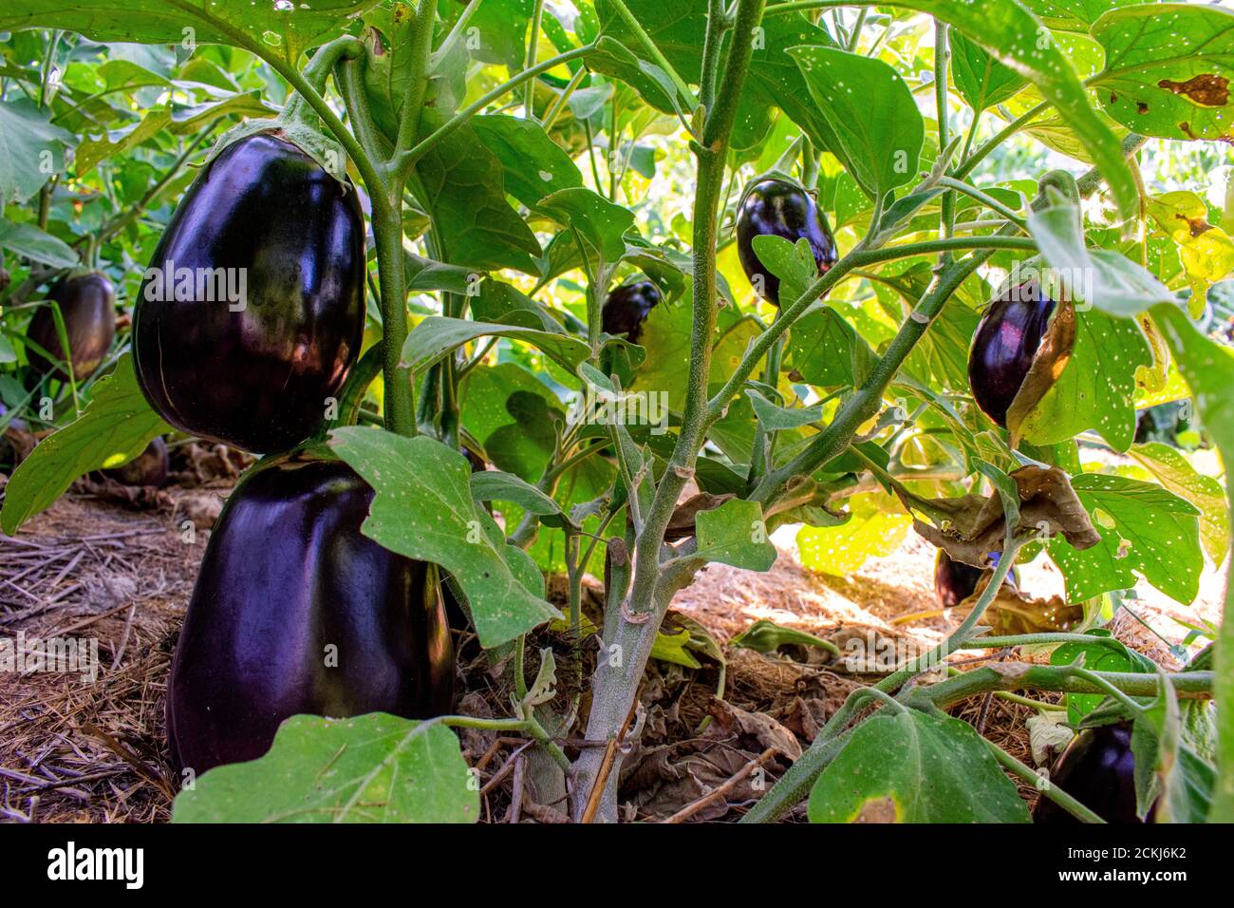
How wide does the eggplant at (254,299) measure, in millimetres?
Roughly 133 millimetres.

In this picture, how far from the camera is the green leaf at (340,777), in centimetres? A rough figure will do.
Approximately 54 centimetres.

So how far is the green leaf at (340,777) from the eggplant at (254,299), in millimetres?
About 292 millimetres.

